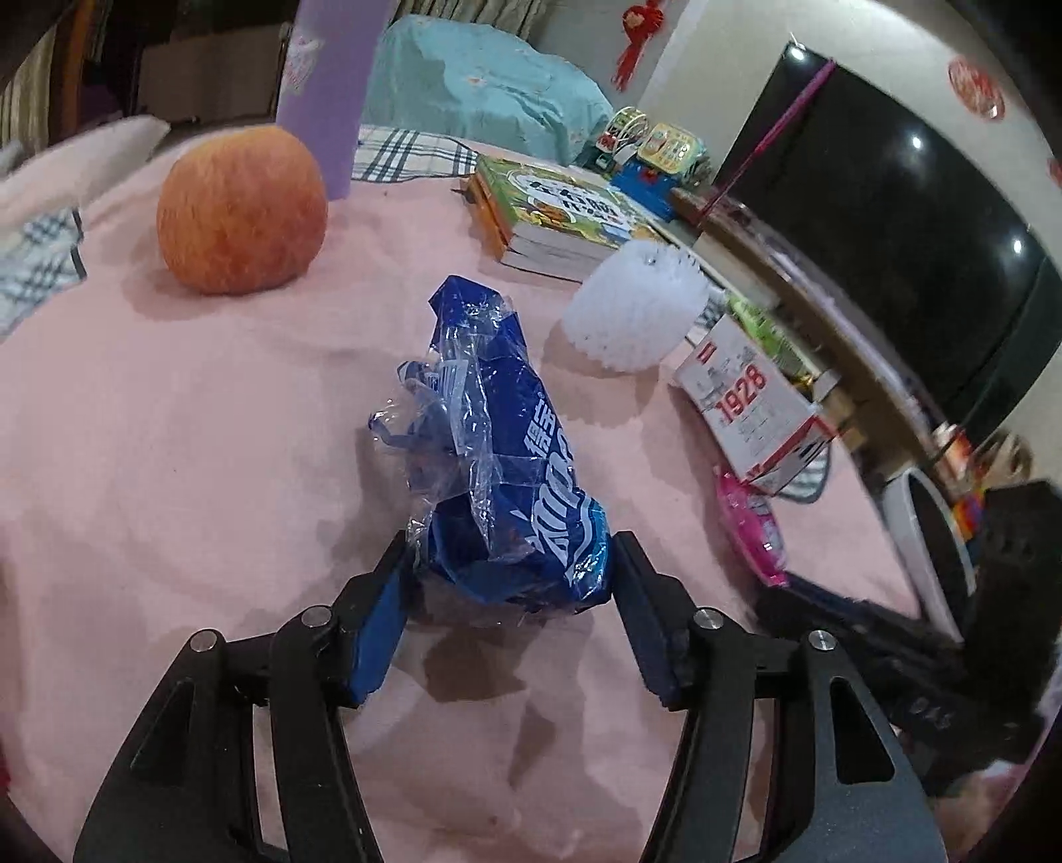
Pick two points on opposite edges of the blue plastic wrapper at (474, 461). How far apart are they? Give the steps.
Actual size ≈ 4.4 cm
Opposite edges: (411, 490), (560, 424)
Apparent size = √((560 - 411)² + (490 - 424)²) = 163 px
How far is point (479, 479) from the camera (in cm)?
9.4
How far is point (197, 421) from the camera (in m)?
0.114
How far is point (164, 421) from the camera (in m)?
0.108
